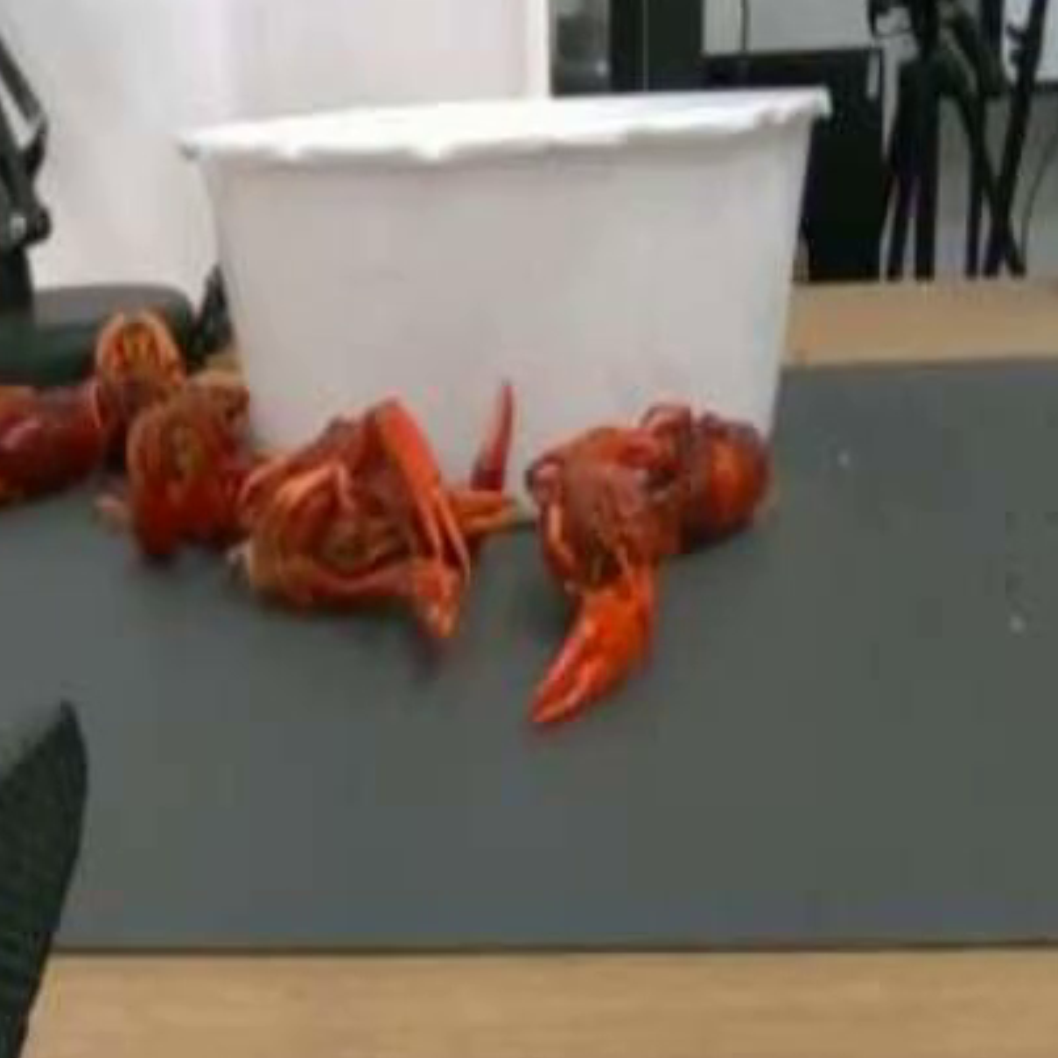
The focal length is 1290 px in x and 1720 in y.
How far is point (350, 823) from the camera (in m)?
0.25
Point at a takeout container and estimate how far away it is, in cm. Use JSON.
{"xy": [584, 250], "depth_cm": 35.9}
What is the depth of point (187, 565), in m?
0.38
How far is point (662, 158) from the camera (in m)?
0.36
